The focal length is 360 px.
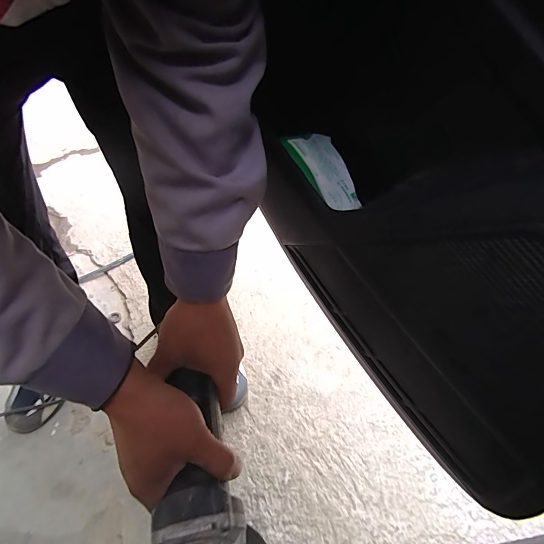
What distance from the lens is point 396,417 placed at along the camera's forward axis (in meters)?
0.748

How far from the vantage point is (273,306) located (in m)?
0.973

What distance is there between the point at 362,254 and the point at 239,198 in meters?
0.126

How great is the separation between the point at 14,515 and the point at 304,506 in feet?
1.627

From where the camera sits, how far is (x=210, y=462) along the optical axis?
30.2 centimetres

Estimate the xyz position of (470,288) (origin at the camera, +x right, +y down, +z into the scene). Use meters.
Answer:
(0.117, 0.010, 0.214)

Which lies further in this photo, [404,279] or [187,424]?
[187,424]

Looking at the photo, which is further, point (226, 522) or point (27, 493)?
point (27, 493)

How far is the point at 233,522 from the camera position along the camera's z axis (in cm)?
28.6

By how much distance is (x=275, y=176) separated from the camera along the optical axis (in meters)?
0.379

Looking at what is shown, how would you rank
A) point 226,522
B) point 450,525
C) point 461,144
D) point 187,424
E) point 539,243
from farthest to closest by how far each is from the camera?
point 450,525, point 187,424, point 226,522, point 461,144, point 539,243

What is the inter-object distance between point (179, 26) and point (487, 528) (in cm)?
83.0

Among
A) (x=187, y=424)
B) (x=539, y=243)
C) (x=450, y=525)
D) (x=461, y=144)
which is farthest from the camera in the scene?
(x=450, y=525)

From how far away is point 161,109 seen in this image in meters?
0.290

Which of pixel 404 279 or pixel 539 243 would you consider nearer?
pixel 539 243

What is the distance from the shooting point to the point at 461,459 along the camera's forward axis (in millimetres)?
275

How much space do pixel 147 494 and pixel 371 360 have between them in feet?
0.736

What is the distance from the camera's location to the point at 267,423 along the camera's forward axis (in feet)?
2.439

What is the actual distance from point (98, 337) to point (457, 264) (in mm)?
273

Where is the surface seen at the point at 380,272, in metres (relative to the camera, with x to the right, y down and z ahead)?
(0.081, 0.000, 0.271)

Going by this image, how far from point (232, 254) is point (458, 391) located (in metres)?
0.230

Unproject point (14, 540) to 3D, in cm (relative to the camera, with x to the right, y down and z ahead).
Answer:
(-42.2, 44.0, 59.6)

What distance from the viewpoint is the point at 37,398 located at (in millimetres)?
713
